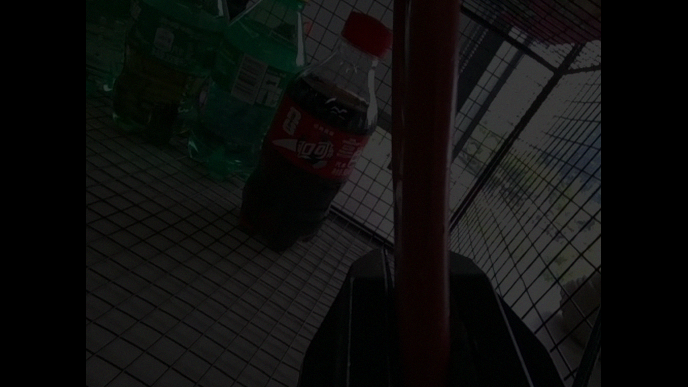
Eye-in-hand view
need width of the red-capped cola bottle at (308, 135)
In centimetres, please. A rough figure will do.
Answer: 6
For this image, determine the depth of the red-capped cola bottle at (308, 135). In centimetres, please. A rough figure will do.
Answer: 24
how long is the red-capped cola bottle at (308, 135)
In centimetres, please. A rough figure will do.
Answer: 15
